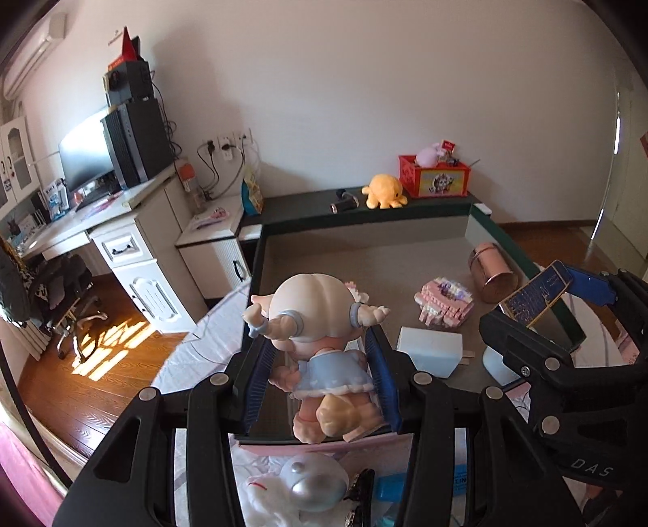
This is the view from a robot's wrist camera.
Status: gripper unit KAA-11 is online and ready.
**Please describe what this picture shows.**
The picture shows black and blue robotic gripper jaws around a baby-like figurine above an open tray of small objects, in a room with a white desk, a computer monitor and an office chair.

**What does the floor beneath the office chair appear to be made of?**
The floor appears to be made of wood.

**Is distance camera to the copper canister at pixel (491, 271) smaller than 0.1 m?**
no

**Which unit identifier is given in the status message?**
KAA-11

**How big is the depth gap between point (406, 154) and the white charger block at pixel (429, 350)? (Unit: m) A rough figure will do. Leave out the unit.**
1.01

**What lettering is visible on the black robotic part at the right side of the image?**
The lettering "DAS" is printed on it in a light colour.

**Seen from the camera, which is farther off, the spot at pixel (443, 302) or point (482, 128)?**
point (482, 128)

